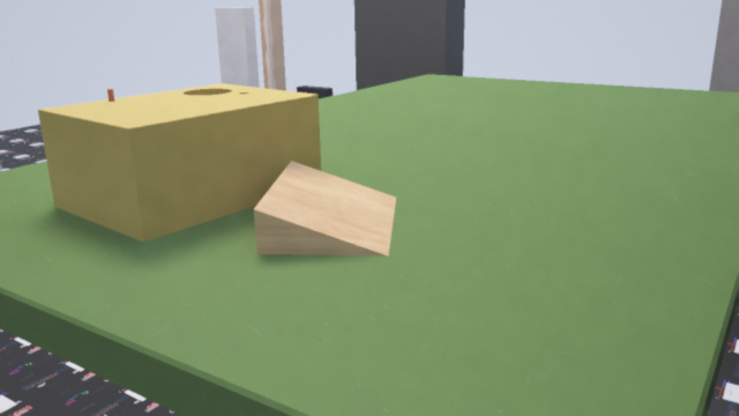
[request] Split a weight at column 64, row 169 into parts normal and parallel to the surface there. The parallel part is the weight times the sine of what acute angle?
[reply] 90 degrees
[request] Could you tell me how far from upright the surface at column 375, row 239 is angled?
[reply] 70 degrees
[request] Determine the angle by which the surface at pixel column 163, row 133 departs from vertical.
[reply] 0 degrees
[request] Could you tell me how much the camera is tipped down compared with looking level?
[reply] 18 degrees
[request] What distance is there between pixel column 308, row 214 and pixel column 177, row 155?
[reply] 4.0 inches
